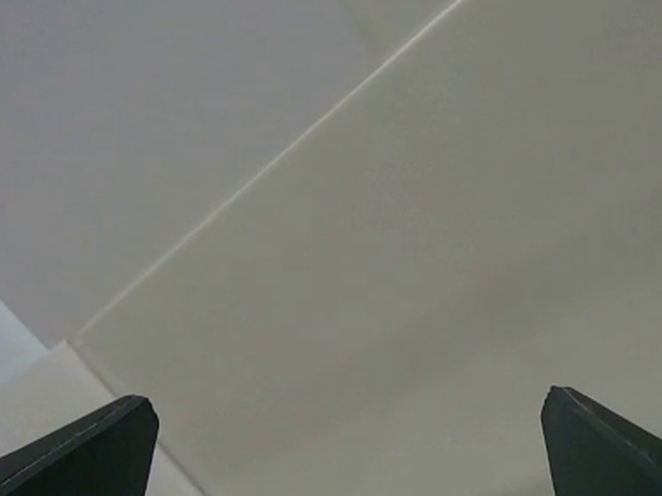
depth reading for point <370, 336> - 84.8 cm.
depth at point <477, 415> - 83.6 cm.
lens-to-point <175, 453> distance - 109.3 cm.
point <460, 467> depth - 87.9 cm.
3D dist point <64, 0> to point <477, 415> - 71.0 cm.
